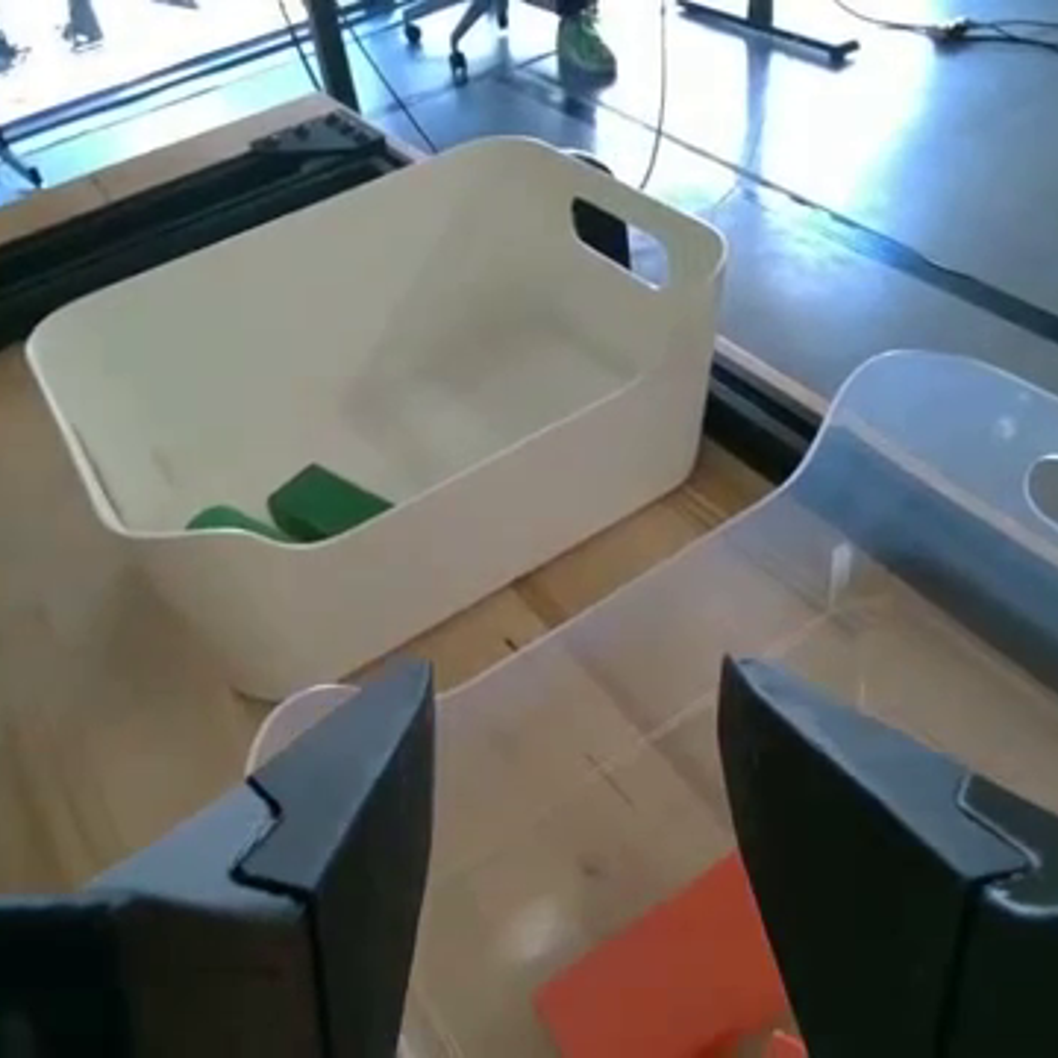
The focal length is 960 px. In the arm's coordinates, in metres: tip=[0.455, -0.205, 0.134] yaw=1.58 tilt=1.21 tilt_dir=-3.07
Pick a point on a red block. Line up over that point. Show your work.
Red block: at (671, 947)
Where the gripper would land: below the picture
Gap right in the picture ≈ 0.009 m
Gap up in the picture ≈ 0.025 m
Picture right, in the arm's axes = (cos(yaw), sin(yaw)) = (cos(1.58), sin(1.58)) = (-0.009, 1.000)
Picture up, in the arm's axes = (-sin(yaw), cos(yaw)) = (-1.000, -0.009)
Move = gap right × picture right + gap up × picture up = 0.009 × (-0.009, 1.000) + 0.025 × (-1.000, -0.009) = (-0.025, 0.009) m
Target = tip + move = (0.455, -0.205) + (-0.025, 0.009) = (0.430, -0.196) m
Distance to move = √((-0.025)² + 0.009²) = 0.027 m
Lined up before moving (within 0.02 m)? 0.027 ≥ 0.02, so no
